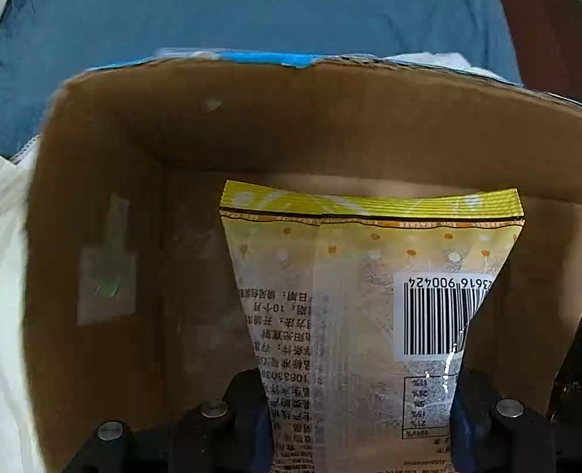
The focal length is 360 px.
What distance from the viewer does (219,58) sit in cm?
8.4

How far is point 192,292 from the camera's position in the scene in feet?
0.564

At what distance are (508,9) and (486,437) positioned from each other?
1631 millimetres

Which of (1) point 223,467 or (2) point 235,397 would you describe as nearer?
(1) point 223,467

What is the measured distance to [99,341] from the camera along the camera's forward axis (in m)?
0.131

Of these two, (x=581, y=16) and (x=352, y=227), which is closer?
(x=352, y=227)

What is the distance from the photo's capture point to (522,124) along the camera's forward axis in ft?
0.289

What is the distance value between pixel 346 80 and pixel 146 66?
54 millimetres

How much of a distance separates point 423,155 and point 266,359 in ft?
0.288

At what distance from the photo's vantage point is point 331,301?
0.311 feet

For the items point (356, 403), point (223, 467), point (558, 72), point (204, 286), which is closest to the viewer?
point (223, 467)

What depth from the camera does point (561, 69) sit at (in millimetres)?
1044

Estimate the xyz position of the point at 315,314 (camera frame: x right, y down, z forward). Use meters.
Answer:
(0.006, 0.021, 0.095)

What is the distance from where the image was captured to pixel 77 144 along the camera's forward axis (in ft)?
0.350

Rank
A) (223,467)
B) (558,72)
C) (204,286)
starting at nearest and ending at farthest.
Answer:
(223,467) → (204,286) → (558,72)

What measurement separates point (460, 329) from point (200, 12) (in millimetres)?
691

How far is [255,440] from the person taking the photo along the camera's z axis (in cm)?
7.6

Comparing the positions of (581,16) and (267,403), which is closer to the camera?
(267,403)

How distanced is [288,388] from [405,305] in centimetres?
3.9

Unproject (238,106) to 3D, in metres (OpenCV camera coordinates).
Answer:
(-0.017, -0.038, 0.103)

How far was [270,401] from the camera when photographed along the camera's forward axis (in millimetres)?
92

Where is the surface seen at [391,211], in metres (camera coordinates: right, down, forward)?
(0.028, -0.007, 0.098)

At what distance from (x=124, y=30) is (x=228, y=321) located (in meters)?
0.667
